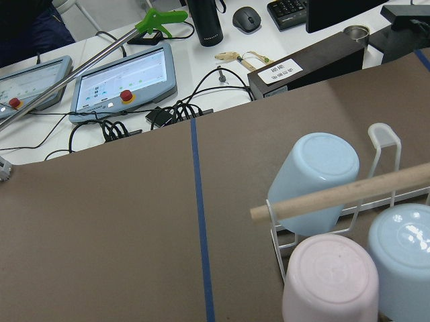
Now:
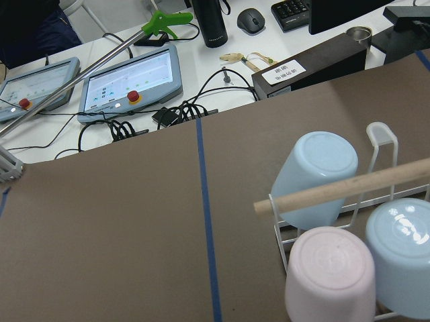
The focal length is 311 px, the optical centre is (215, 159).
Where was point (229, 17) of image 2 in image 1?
[224, 16]
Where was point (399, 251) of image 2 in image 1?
[405, 261]
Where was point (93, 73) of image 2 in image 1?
[86, 72]
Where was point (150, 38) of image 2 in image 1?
[144, 37]
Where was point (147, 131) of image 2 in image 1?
[140, 131]
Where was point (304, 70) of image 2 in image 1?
[300, 69]
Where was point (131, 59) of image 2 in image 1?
[124, 58]
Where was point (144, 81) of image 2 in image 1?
[137, 80]
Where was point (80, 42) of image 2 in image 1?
[73, 40]
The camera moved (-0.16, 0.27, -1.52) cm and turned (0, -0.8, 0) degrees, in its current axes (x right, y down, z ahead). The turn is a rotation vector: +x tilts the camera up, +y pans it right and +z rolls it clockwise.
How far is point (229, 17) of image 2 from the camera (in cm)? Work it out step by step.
Same point in image 1: (224, 16)
Lens distortion: small
Corrected for the turn = (224, 16) rotated by (0, 0.8, 0) degrees = (228, 16)
Parallax in x = 228 - 229 = -1 px, too small to triangulate
Depth by eye ≈ 99.1 cm
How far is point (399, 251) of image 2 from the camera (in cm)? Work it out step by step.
Same point in image 1: (405, 261)
Lens distortion: small
Corrected for the turn = (405, 261) rotated by (0, 0.8, 0) degrees = (411, 262)
Parallax in x = 411 - 399 = 12 px
Pixels from centre = 411 - 215 = 196 px
Depth = (focal length · move right - pixels from centre · move ahead) / parallax = (311 · (-0.16) - 196 · (-1.52)) / 12 = (-49.76 - (-297.92)) / 12 = 248.16 / 12 = 20.7 cm
